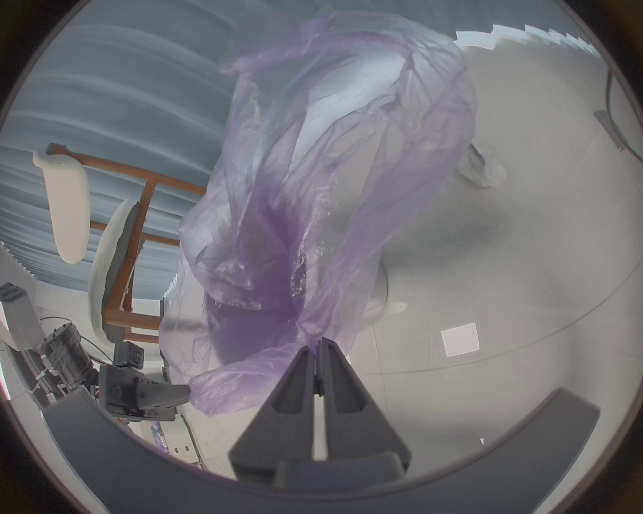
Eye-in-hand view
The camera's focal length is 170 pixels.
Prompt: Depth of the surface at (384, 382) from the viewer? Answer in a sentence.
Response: The camera is separated from the surface at (384, 382) by 25.9 cm.

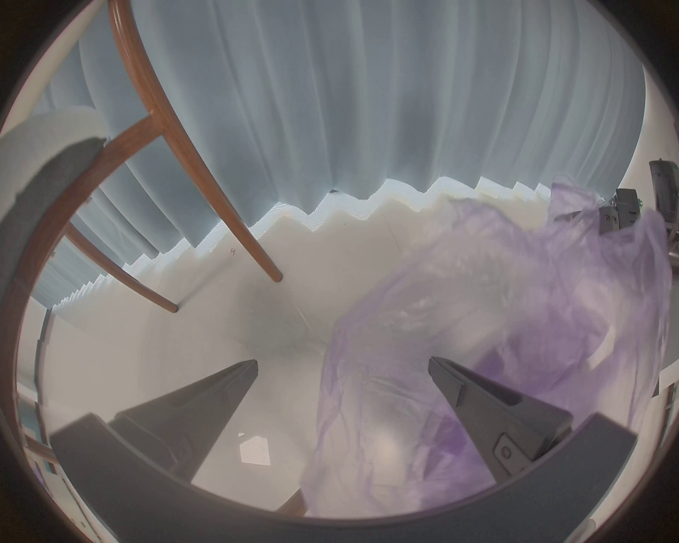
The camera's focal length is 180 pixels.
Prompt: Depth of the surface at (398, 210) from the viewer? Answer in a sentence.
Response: The camera is separated from the surface at (398, 210) by 56.4 cm.

